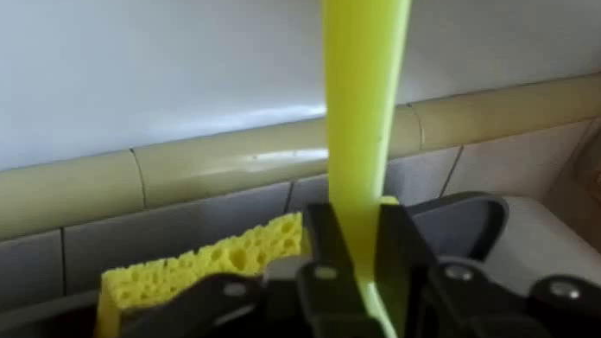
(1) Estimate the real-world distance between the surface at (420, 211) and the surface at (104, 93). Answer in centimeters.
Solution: about 14.2 centimetres
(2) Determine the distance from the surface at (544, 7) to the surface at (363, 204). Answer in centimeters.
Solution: about 30.5 centimetres
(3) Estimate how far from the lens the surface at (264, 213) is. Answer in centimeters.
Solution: about 29.7 centimetres
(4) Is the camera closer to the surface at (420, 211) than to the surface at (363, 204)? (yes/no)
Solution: no
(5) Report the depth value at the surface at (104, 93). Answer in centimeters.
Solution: about 25.7 centimetres
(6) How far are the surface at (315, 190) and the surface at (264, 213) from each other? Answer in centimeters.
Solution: about 2.9 centimetres
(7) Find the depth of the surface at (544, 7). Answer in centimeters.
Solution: about 41.6 centimetres
